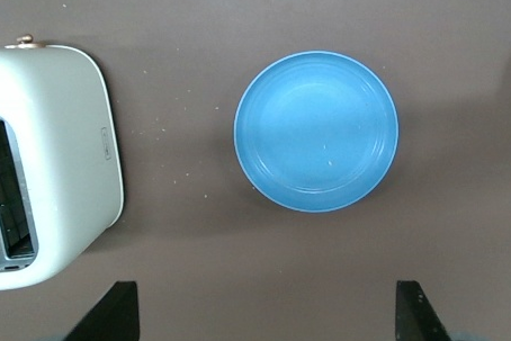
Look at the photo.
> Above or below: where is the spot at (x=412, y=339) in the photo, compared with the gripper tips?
below
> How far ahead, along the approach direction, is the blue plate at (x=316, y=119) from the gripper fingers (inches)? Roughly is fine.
15 inches
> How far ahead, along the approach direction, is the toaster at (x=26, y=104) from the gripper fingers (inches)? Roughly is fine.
9 inches
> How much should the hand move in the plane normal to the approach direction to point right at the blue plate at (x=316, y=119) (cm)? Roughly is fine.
right 3 centimeters / up 4 centimeters
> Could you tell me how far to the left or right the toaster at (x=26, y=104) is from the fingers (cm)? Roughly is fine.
left 23 centimeters
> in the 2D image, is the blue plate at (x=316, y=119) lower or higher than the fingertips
higher
